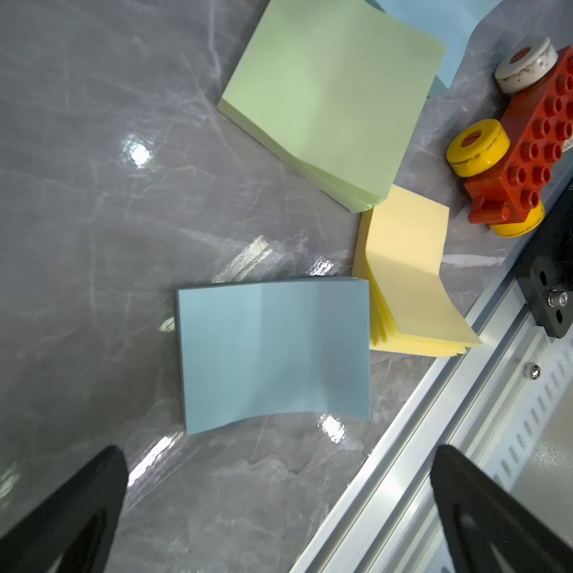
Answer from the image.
In the end effector's own frame, reaching the blue page at pixel <273, 341> takes a move of 0.3 cm left, 0.8 cm up and 4.5 cm forward.
In the end effector's own frame, reaching the green page at pixel <334, 74> takes a move of 2.3 cm right, 10.0 cm up and 9.7 cm forward.
